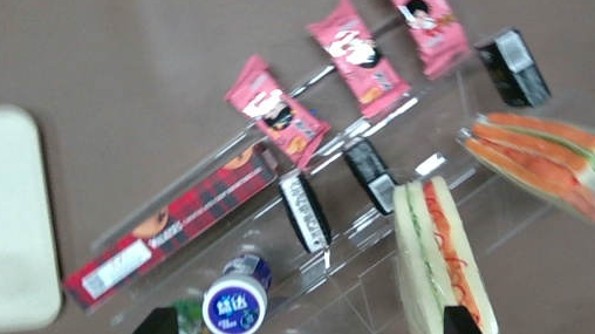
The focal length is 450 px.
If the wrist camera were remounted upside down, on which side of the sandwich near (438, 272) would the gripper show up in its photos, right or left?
Right
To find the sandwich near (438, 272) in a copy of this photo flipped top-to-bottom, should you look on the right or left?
Right
